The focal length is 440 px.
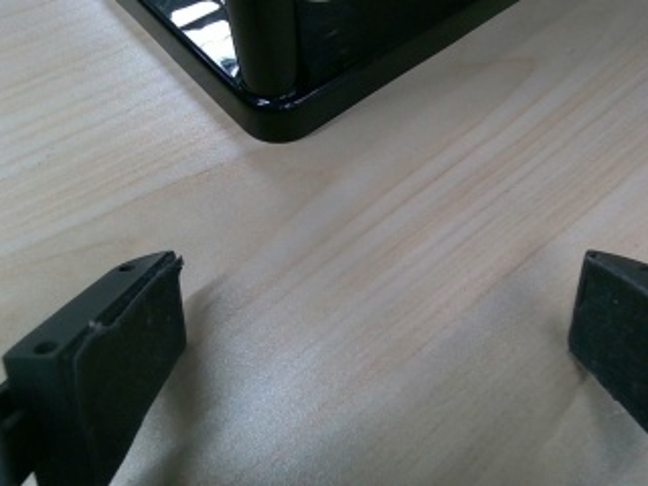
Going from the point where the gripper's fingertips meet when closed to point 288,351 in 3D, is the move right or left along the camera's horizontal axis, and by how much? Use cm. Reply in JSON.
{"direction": "left", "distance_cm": 2.0}

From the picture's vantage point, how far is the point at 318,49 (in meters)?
0.13

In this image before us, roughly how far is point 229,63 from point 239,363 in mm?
81

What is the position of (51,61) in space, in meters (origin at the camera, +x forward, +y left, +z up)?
(0.141, 0.087, 0.058)

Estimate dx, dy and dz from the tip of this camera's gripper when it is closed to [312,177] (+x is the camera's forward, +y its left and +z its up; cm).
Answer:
(0.6, 1.5, 2.5)

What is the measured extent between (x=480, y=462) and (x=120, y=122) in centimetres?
12.7

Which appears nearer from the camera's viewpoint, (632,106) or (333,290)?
(333,290)

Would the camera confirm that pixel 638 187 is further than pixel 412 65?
No

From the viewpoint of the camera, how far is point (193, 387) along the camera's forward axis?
3.72 inches

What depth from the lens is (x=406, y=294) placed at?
0.10m

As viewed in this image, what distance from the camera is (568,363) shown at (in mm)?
95

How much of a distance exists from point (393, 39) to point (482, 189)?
0.171 feet

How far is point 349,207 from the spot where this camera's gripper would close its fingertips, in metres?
0.02

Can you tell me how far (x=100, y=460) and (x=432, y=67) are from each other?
133 millimetres

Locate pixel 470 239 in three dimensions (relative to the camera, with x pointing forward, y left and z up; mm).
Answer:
(110, -37, 1)

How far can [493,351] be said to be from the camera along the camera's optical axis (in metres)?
0.10

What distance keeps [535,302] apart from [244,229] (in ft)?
0.24

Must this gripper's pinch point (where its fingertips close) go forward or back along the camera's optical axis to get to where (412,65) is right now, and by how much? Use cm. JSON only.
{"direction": "forward", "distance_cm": 2.4}

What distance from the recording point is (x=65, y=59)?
141mm

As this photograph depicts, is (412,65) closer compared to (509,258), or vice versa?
(509,258)

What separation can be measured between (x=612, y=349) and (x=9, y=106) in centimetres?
16.6

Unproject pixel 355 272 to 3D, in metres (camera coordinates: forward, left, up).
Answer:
(0.106, -0.008, -0.007)

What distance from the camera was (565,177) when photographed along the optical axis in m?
0.12

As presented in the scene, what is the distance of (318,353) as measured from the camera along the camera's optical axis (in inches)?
3.83

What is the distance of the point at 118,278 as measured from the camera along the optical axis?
0.07 m
